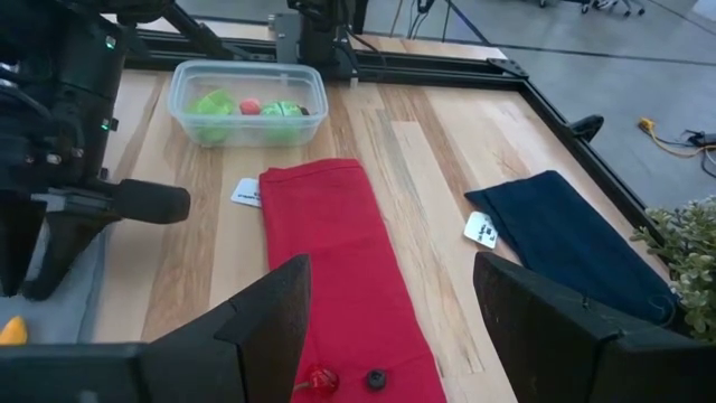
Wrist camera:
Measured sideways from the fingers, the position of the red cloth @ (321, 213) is 4.9 cm left.
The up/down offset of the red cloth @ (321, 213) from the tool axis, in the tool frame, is 8.4 cm down.
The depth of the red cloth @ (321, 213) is 36.9 cm.
